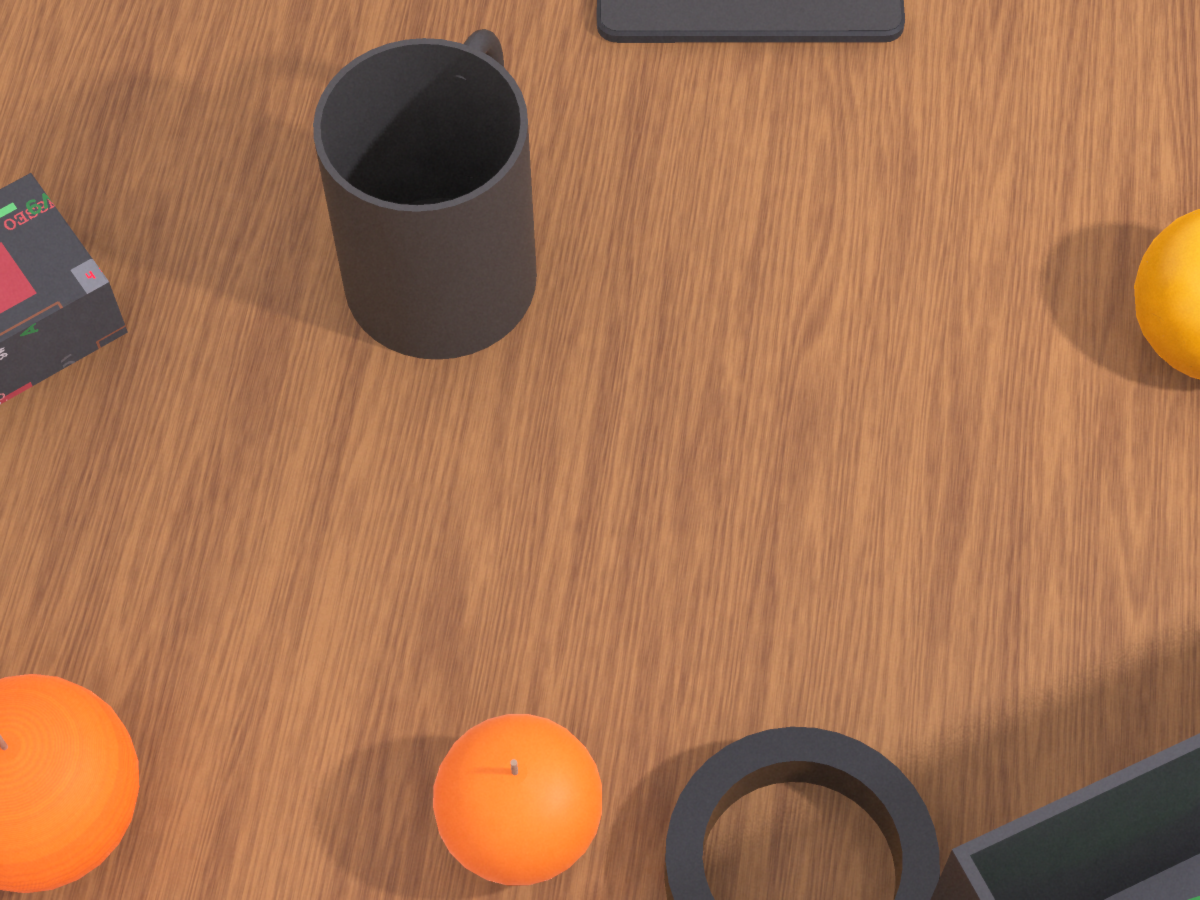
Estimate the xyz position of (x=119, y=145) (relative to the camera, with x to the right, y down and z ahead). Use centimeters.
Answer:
(-22.5, -14.2, 101.9)

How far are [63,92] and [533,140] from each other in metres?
0.225

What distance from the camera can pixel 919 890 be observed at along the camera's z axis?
0.821 m

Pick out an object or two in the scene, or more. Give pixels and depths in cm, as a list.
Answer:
- mug [424,154]: 96.9 cm

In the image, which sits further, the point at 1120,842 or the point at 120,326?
the point at 120,326

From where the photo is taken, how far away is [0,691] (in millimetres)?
814

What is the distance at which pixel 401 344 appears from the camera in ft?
3.137

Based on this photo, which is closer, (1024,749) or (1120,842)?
(1120,842)

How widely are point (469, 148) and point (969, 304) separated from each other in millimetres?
233

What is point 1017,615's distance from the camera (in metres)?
0.902

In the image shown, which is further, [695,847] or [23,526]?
[23,526]

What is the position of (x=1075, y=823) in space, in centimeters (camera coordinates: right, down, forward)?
(15.4, 12.1, 70.6)

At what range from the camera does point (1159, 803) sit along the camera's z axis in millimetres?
738

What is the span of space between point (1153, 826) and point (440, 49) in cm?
42.0

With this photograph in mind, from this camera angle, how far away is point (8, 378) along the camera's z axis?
3.087 ft

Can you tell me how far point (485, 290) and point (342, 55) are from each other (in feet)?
0.606

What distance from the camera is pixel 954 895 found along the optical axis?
695mm

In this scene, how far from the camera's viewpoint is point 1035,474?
0.933 meters
